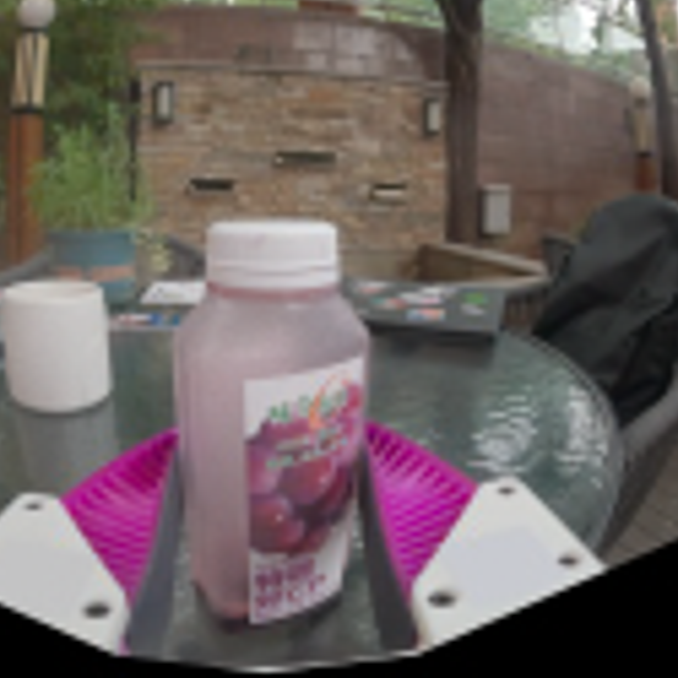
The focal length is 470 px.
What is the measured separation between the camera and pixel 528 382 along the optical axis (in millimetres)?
443

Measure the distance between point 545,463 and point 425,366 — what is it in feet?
0.691

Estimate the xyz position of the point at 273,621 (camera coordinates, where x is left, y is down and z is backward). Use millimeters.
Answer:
(20, 116, -165)

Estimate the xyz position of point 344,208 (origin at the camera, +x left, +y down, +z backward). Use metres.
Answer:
(-0.055, -1.015, -3.639)

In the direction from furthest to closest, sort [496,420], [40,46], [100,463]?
[40,46], [496,420], [100,463]

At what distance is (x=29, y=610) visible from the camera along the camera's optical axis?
2.33 inches

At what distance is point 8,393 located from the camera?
13.24 inches

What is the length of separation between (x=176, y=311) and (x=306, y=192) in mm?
3033

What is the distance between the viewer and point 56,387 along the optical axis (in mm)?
322

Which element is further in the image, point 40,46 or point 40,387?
point 40,46

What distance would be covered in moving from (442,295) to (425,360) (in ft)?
0.663

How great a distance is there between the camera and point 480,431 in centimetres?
35.4

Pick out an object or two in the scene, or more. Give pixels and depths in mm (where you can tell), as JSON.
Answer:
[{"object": "brick wall", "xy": [284, 127]}, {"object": "white cup", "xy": [56, 344], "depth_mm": 315}, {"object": "plastic bottle", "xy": [279, 442]}]

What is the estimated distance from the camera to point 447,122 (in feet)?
12.238

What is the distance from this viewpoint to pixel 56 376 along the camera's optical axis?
1.052 ft

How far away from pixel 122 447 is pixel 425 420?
227mm

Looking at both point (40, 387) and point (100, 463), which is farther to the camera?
point (40, 387)

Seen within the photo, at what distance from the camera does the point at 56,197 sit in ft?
1.940
